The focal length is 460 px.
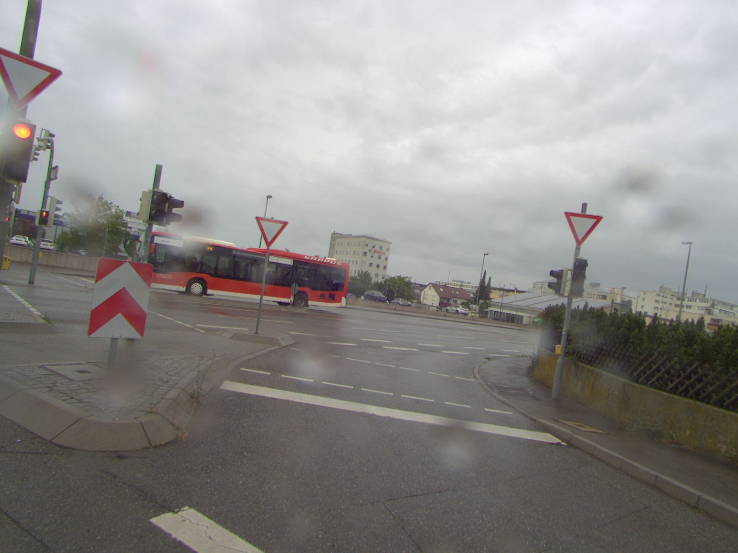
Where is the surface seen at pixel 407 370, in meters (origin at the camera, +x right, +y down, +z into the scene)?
(0.92, 2.18, 10.89)

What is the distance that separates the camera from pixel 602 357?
9.23 m

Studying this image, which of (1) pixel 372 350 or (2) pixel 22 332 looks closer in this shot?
(2) pixel 22 332

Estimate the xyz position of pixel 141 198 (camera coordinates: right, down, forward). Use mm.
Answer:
(-4314, -1421, 9011)

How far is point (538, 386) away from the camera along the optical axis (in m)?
11.5

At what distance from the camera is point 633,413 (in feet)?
25.0

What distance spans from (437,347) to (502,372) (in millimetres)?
5350

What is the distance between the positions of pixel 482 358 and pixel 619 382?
368 inches

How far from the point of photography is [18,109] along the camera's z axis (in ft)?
22.3

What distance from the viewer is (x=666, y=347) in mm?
7292

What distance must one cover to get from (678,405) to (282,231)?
920cm

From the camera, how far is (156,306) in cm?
477

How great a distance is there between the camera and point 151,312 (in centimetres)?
477

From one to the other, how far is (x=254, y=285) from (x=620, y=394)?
21003 mm

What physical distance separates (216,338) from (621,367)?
28.9 ft

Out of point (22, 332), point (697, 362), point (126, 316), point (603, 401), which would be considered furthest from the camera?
point (603, 401)

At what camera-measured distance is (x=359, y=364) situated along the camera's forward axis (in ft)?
34.7

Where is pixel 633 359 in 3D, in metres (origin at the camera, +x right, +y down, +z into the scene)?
(4.86, 1.48, 8.06)

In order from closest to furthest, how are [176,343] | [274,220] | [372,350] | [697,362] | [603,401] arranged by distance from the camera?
[697,362] → [603,401] → [176,343] → [274,220] → [372,350]

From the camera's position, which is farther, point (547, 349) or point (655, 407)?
point (547, 349)

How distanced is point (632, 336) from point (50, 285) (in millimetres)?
9068

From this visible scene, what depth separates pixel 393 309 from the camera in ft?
157

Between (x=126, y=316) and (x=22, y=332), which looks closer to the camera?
(x=126, y=316)
